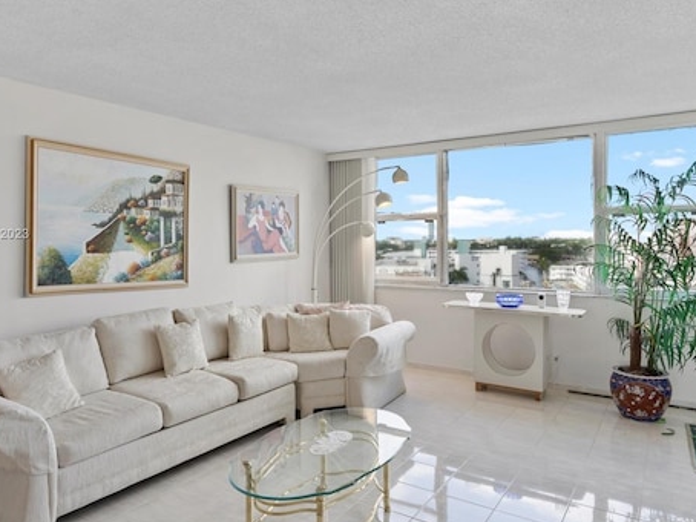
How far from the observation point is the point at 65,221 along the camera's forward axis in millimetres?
3427

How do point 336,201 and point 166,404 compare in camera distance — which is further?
point 336,201

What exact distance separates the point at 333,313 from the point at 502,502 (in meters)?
2.11

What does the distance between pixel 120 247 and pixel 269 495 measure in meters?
2.36

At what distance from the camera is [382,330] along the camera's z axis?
4383 mm

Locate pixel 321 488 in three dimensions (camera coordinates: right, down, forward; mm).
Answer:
(-117, 954, 2217)

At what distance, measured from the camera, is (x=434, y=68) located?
3063 millimetres

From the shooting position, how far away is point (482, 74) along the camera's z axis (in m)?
3.20

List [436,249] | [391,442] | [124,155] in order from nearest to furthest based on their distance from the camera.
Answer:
[391,442]
[124,155]
[436,249]

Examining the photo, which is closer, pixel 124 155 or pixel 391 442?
pixel 391 442

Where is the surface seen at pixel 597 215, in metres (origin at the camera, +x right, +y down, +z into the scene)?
(2.27, -0.42, 4.82)

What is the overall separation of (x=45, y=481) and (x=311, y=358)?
210 cm

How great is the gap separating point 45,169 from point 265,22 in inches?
76.4

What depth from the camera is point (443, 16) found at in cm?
233

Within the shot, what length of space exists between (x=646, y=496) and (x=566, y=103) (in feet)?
8.75

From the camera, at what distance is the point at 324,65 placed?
2.97m

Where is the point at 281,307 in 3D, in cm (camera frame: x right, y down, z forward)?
(-63, 43, 479)

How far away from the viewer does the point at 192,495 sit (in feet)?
9.53

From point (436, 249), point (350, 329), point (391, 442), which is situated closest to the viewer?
point (391, 442)

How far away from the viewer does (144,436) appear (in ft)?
9.49

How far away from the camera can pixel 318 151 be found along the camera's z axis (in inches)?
233

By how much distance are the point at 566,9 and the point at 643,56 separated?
0.93 meters

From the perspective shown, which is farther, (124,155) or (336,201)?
(336,201)
